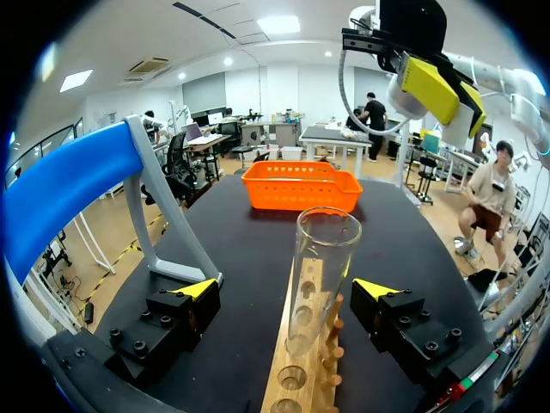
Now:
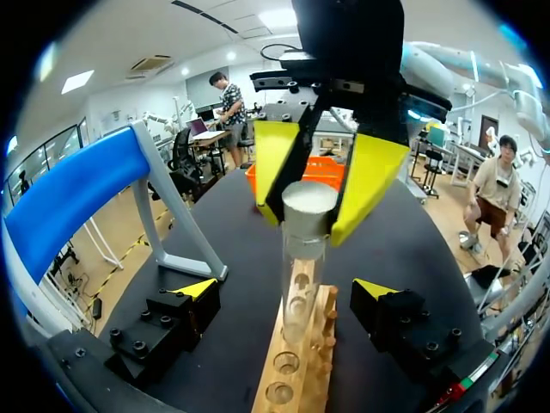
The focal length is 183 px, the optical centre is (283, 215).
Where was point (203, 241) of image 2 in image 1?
[197, 245]
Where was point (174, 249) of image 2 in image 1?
[166, 255]
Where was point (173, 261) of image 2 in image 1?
[165, 266]
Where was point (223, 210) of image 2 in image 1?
[218, 215]
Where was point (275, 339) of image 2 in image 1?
[279, 351]
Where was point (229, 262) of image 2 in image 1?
[224, 268]
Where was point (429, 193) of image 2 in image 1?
[423, 199]
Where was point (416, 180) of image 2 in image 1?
[410, 187]
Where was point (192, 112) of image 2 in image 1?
[187, 117]
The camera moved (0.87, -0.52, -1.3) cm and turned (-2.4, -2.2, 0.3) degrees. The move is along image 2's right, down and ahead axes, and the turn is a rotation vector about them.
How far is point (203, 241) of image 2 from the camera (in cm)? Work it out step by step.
Same point in image 1: (197, 245)
Lens distortion: too large to triangulate
Depth: about 25.3 cm
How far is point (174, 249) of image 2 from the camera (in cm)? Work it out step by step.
Same point in image 1: (166, 255)
Lens distortion: too large to triangulate
Depth: about 34.9 cm
